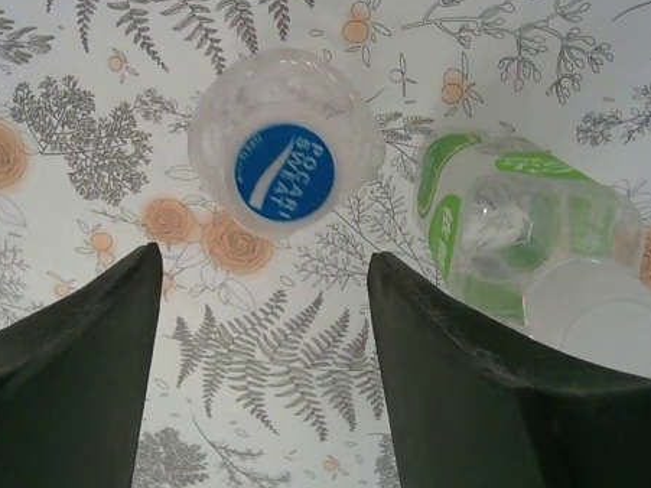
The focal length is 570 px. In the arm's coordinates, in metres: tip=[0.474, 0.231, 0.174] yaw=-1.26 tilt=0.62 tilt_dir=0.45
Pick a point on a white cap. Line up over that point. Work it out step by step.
White cap: pixel (599, 316)
Spot straight below the gripper: (299, 149)
Error right in the picture ≈ 0.085 m
Error up in the picture ≈ -0.013 m
Picture right, in the arm's axes = (cos(yaw), sin(yaw)) = (cos(-1.26), sin(-1.26)) = (0.306, -0.952)
Picture up, in the arm's axes = (-sin(yaw), cos(yaw)) = (0.952, 0.306)
Move = error right · picture right + error up · picture up = 0.085 · (0.306, -0.952) + (-0.013) · (0.952, 0.306) = (0.014, -0.085) m
Goal = tip + move = (0.474, 0.231) + (0.014, -0.085) = (0.488, 0.146) m
Distance to move = √(0.014² + (-0.085)²) = 0.086 m
Lined up before moving (within 0.02 m)? 0.086 ≥ 0.02, so no
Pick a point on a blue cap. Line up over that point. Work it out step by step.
Blue cap: pixel (283, 172)
Spot straight below the gripper: (299, 149)
Error right in the picture ≈ 0.004 m
Error up in the picture ≈ 0.021 m (measured in the arm's xy plane; from this camera angle, the point appears below the landing spot)
Picture right, in the arm's axes = (cos(yaw), sin(yaw)) = (cos(-1.26), sin(-1.26)) = (0.306, -0.952)
Picture up, in the arm's axes = (-sin(yaw), cos(yaw)) = (0.952, 0.306)
Move = error right · picture right + error up · picture up = 0.004 · (0.306, -0.952) + 0.021 · (0.952, 0.306) = (0.021, 0.003) m
Goal = tip + move = (0.474, 0.231) + (0.021, 0.003) = (0.495, 0.234) m
Distance to move = √(0.021² + 0.003²) = 0.021 m
Lined up before moving (within 0.02 m)? 0.021 ≥ 0.02, so no
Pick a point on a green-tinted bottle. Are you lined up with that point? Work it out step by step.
Green-tinted bottle: pixel (500, 225)
Spot straight below the gripper: (299, 149)
Error right in the picture ≈ 0.072 m
Error up in the picture ≈ -0.003 m
Picture right, in the arm's axes = (cos(yaw), sin(yaw)) = (cos(-1.26), sin(-1.26)) = (0.306, -0.952)
Picture up, in the arm's axes = (-sin(yaw), cos(yaw)) = (0.952, 0.306)
Move = error right · picture right + error up · picture up = 0.072 · (0.306, -0.952) + (-0.003) · (0.952, 0.306) = (0.019, -0.069) m
Goal = tip + move = (0.474, 0.231) + (0.019, -0.069) = (0.493, 0.162) m
Distance to move = √(0.019² + (-0.069)²) = 0.072 m
Lined up (within 0.02 m)? 0.072 ≥ 0.02, so no
